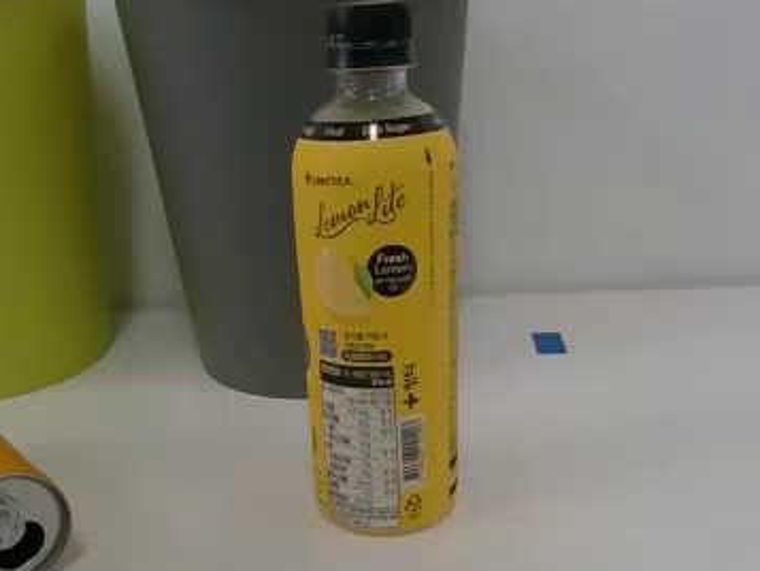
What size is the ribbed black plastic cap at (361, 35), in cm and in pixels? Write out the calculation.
Actual span ≈ 2.8 cm
Edges: (328, 35), (409, 35)
Apparent span = 409 - 328 = 81 px
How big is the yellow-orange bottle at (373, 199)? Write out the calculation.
Actual span ≈ 20.3 cm
Edges: (371, 3), (378, 533)
Apparent span = √((378 - 371)² + (533 - 3)²) = 530 px
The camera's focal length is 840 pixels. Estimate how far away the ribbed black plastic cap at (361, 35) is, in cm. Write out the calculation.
Distance = focal length · actual span / apparent span = 840 · 2.8 / 81 = 29.0 cm
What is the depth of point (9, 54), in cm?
44.5
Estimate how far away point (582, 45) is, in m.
0.558
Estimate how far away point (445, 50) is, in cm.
42.5
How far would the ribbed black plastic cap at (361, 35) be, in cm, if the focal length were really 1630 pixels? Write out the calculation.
Distance = focal length · actual span / apparent span = 1630 · 2.8 / 81 = 56.3 cm
